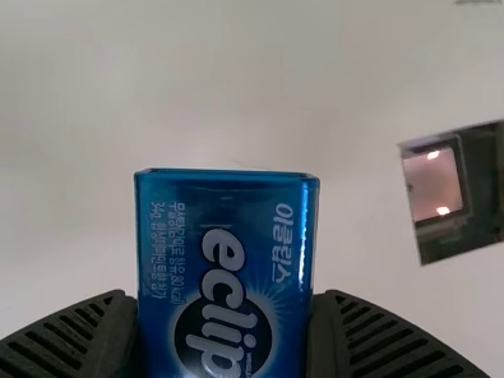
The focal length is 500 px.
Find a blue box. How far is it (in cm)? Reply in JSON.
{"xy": [225, 236], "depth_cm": 10.5}
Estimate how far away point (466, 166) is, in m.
0.238
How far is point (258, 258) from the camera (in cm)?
10.6
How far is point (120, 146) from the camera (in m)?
0.214
